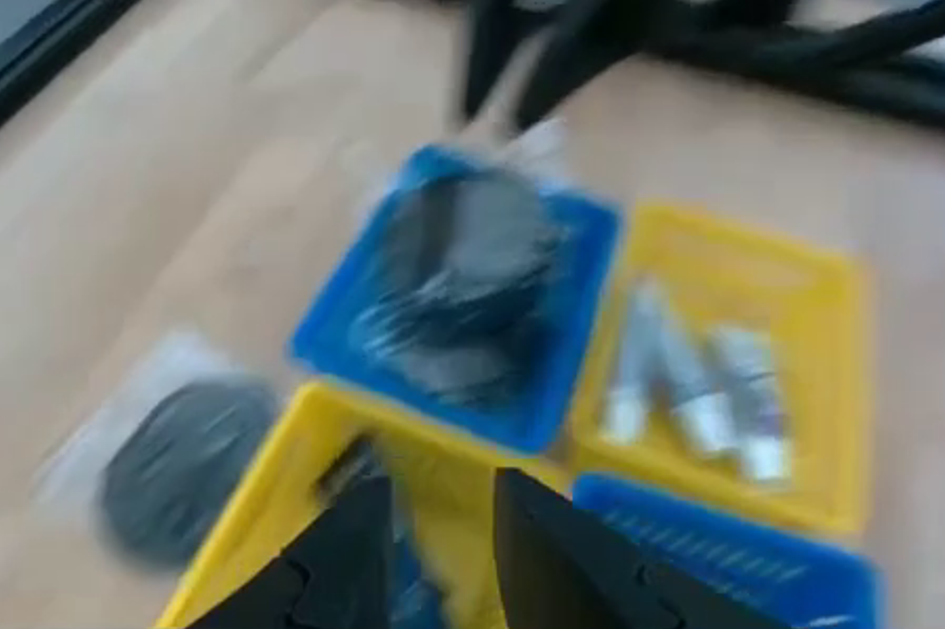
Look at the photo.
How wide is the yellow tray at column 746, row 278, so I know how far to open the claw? ~4.7 inches.
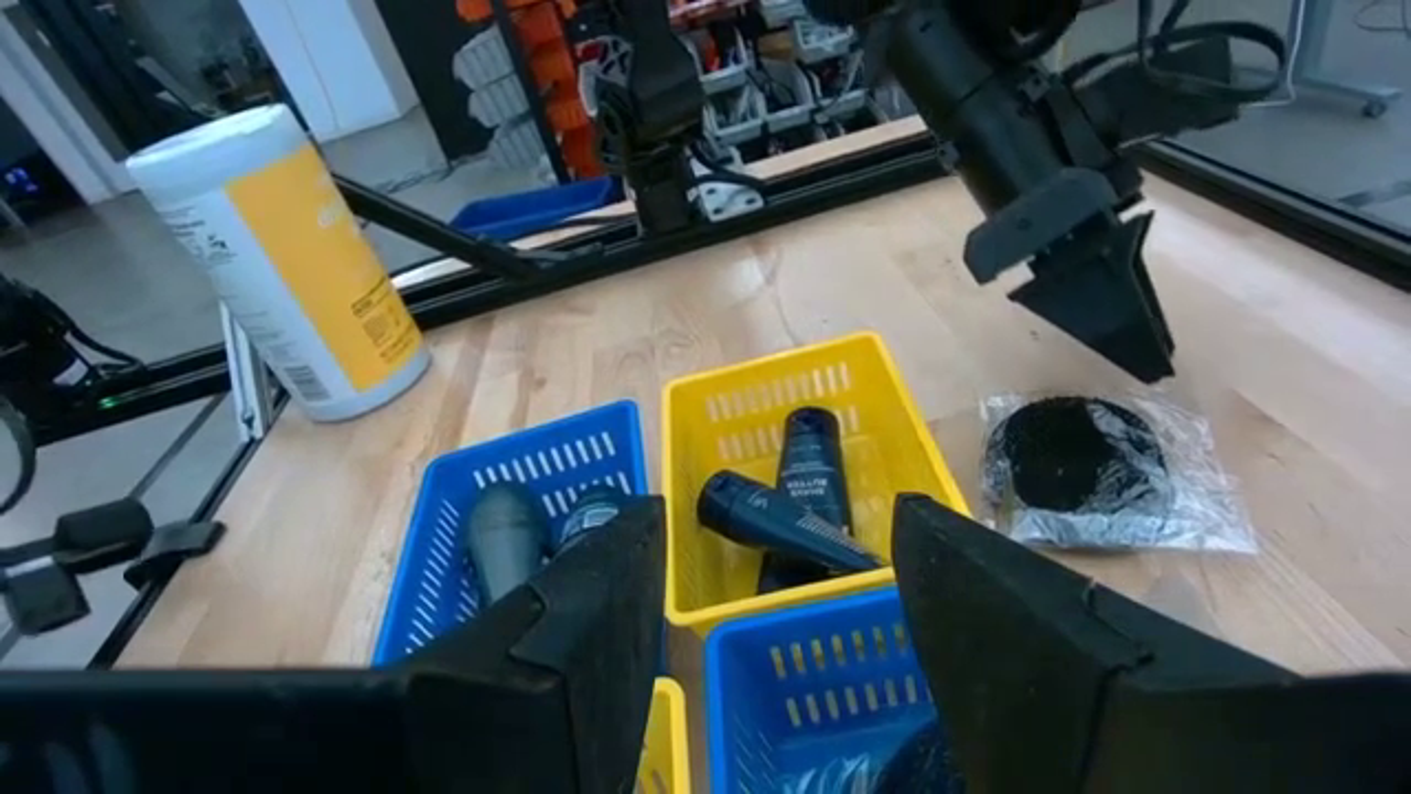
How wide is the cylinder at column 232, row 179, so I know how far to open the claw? ~4.1 inches.
